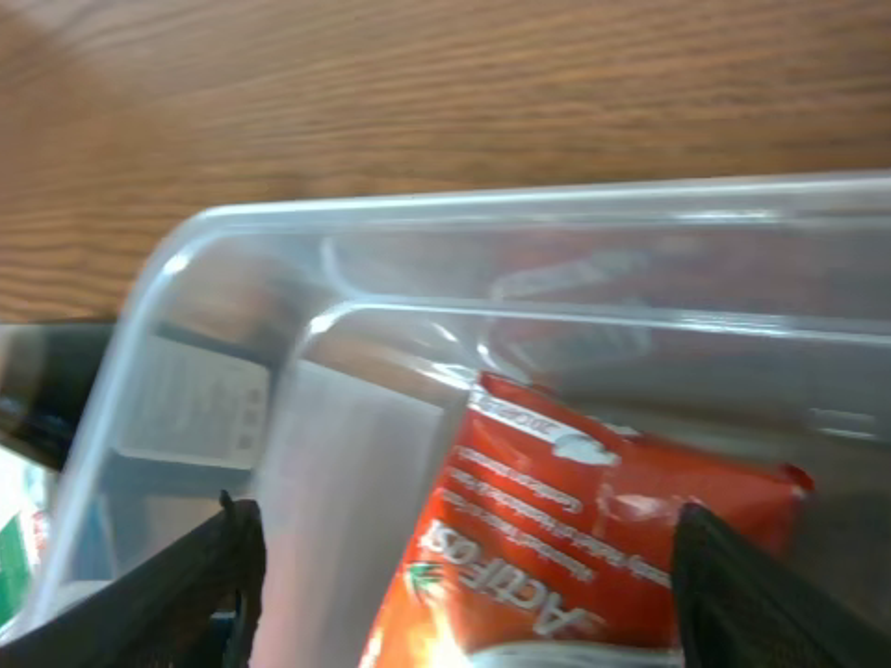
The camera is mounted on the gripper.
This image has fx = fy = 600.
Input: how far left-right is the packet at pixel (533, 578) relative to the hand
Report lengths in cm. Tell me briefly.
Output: Estimate: 1.2 cm right.
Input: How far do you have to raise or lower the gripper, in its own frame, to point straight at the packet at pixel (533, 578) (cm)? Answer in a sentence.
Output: Offset is 1.7 cm down.
